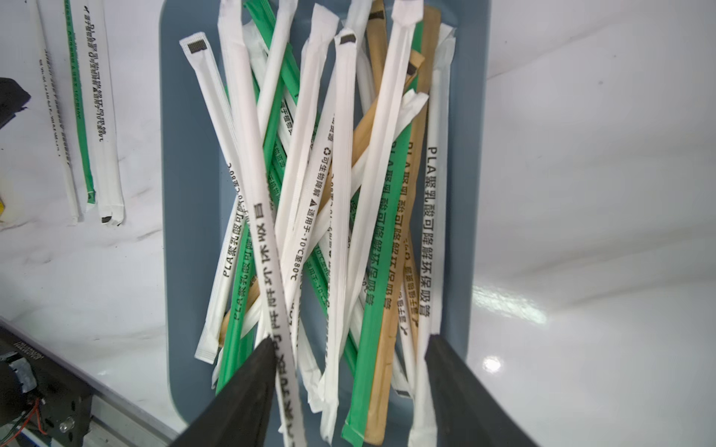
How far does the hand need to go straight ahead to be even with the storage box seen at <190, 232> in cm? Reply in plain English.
8.7 cm.

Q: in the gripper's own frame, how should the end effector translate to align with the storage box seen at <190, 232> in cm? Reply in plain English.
Jog 11.1 cm to the left and 0.3 cm up.

